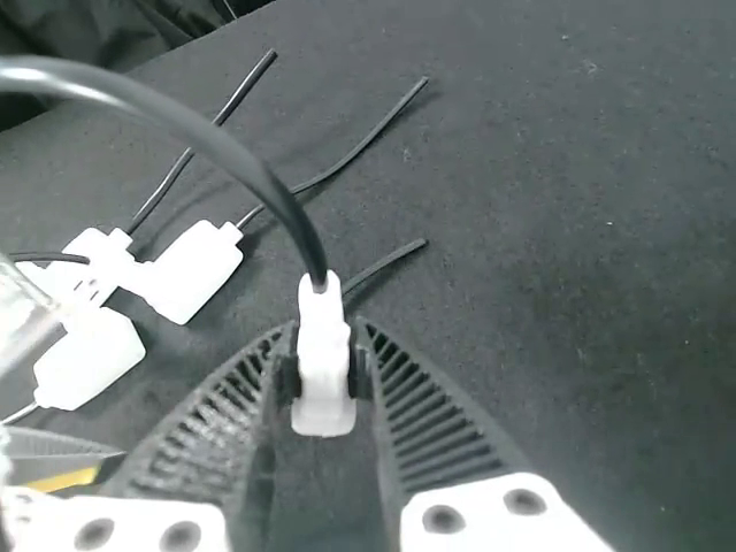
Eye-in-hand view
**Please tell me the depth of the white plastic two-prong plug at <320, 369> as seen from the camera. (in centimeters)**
11.7 cm

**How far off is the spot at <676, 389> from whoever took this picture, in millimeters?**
184 mm

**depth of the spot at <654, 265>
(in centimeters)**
20.5 cm

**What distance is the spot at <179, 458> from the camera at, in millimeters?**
85 mm

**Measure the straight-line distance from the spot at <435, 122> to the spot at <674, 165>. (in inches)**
4.4 in

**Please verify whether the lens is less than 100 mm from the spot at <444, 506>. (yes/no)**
yes

